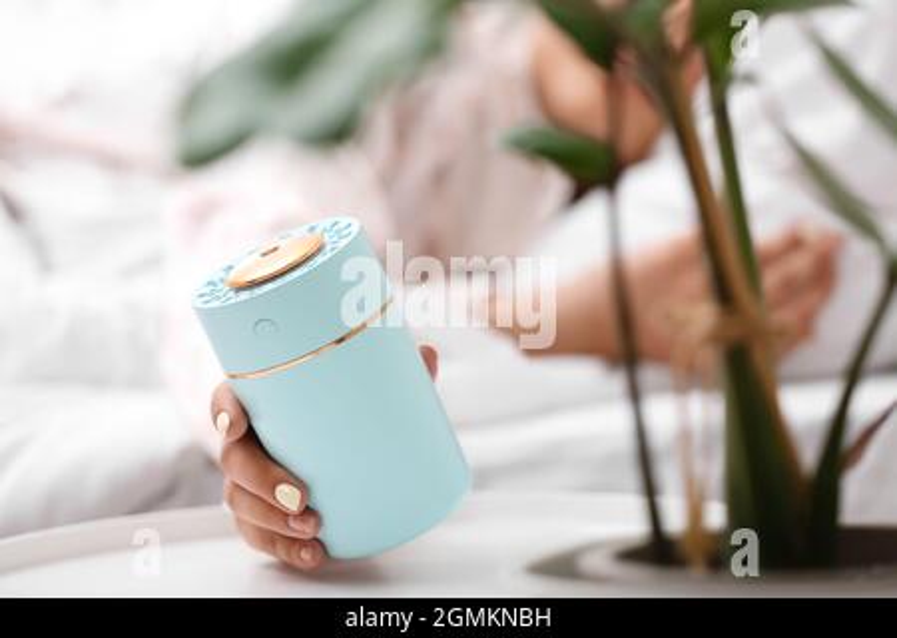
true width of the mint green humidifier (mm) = 74
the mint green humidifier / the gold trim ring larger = mint green humidifier
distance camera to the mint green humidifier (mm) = 813
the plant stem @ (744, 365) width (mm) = 17
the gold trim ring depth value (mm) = 806
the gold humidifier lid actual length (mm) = 43
